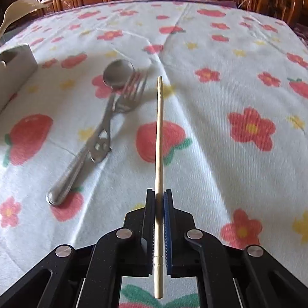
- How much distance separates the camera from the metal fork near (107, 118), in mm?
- Maybe 205 mm.
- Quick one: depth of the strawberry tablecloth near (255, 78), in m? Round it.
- Looks like 0.23 m.
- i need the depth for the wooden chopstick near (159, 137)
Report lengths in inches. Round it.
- Roughly 6 in.
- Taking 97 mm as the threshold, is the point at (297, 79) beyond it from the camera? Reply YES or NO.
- YES
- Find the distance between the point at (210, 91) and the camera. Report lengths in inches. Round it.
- 9 in or so.
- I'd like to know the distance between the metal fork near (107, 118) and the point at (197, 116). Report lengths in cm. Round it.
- It's about 10 cm.
